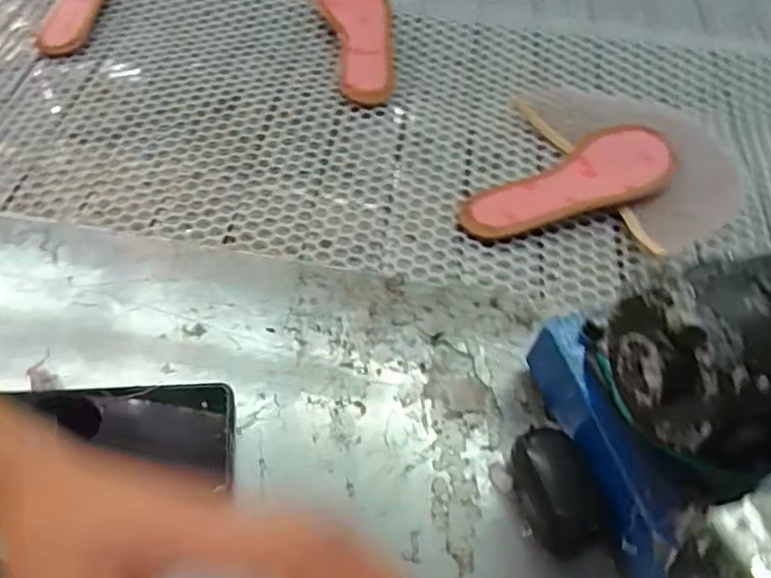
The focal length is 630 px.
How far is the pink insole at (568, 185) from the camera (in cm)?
55.1
